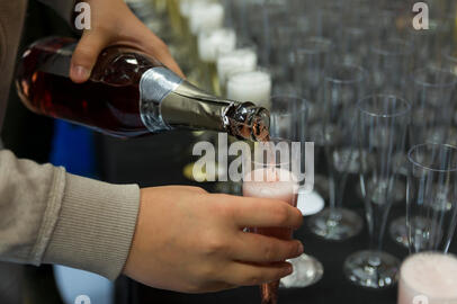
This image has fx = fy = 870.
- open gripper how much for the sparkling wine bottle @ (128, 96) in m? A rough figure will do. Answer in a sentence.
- Measured across, the sparkling wine bottle @ (128, 96) comes to 0.10 m.
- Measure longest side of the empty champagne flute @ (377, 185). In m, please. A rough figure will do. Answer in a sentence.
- Taking its longest dimension, the empty champagne flute @ (377, 185) measures about 0.21 m.
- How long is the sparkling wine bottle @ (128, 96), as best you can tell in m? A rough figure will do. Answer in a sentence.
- The estimate for the length of the sparkling wine bottle @ (128, 96) is 0.28 m.
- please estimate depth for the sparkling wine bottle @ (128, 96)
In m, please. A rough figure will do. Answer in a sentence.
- The sparkling wine bottle @ (128, 96) is at a depth of 0.94 m.
